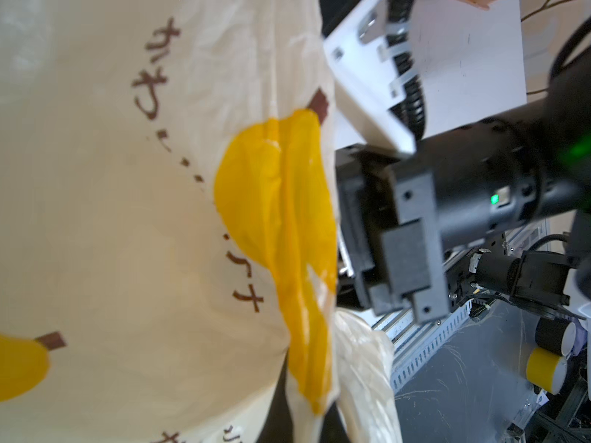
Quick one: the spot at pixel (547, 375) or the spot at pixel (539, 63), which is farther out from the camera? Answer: I'd go with the spot at pixel (547, 375).
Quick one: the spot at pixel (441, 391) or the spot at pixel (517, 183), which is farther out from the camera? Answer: I'd go with the spot at pixel (441, 391).
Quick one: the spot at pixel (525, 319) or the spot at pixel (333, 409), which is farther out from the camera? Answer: I'd go with the spot at pixel (525, 319).
